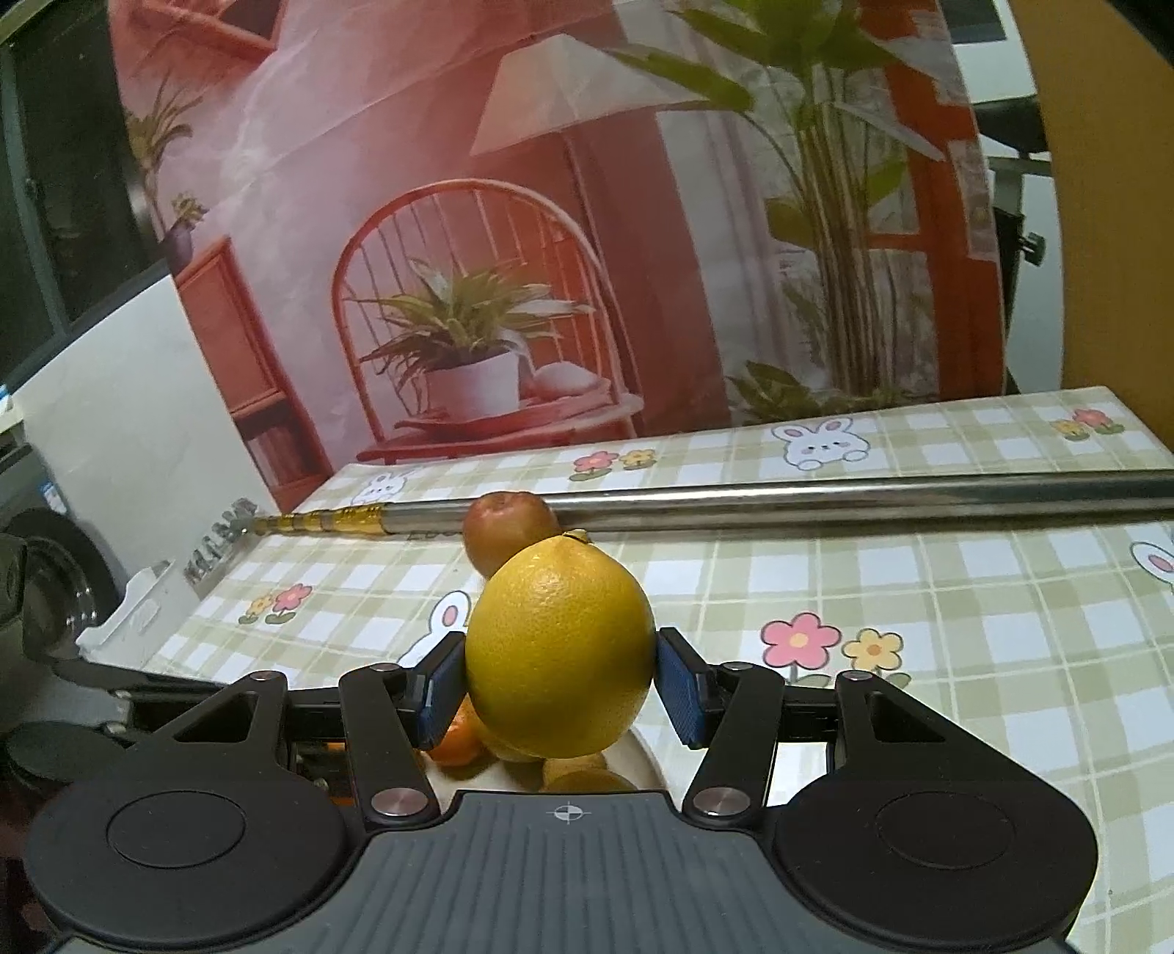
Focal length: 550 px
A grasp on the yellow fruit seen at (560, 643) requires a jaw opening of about 4.4 centimeters.
